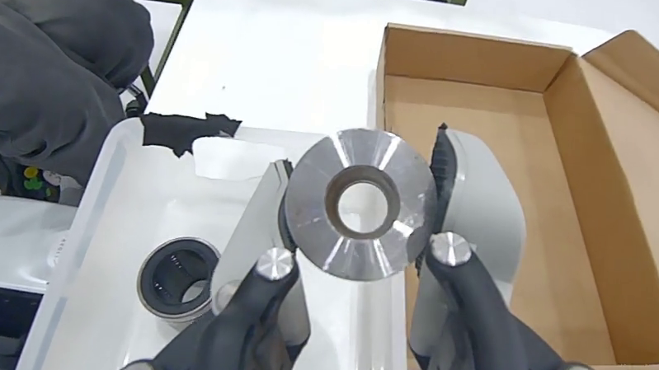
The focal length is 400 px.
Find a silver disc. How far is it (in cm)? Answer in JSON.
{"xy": [359, 252], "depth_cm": 10.5}
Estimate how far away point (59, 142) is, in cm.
50.6
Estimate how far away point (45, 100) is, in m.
0.478
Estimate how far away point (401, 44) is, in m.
0.421
